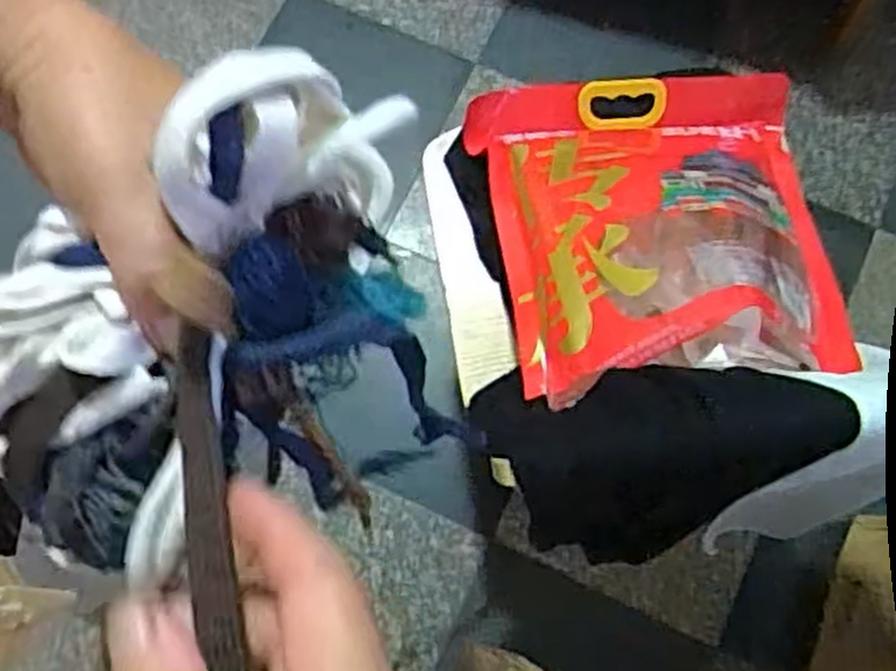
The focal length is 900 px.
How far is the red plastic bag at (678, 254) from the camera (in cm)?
73.2
